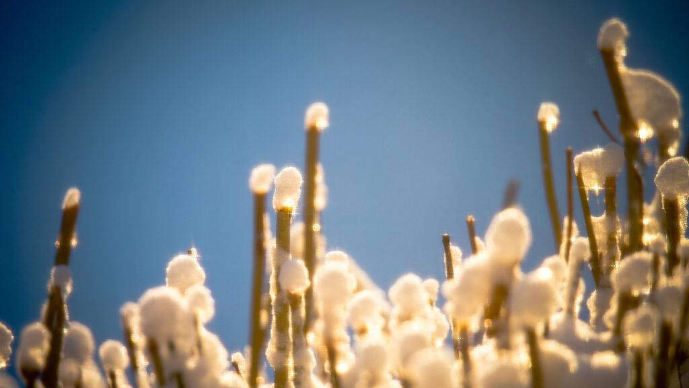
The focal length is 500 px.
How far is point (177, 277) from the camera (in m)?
0.245
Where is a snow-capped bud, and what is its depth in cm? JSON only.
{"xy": [509, 234], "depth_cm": 16.2}
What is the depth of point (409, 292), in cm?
22.7
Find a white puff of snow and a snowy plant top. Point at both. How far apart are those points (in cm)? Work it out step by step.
White puff of snow: at (467, 288), depth: about 16.7 cm
Snowy plant top: at (653, 102), depth: about 22.0 cm
Difference in the image plane: about 11.8 cm
Depth difference = 22.0 - 16.7 = 5.3 cm
Straight-line distance = sqrt(difference in the image plane^2 + depth difference^2) = sqrt(11.8^2 + 5.3^2) = 12.9 cm
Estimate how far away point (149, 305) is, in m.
0.182
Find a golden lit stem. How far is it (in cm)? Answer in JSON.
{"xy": [311, 218], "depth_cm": 22.7}
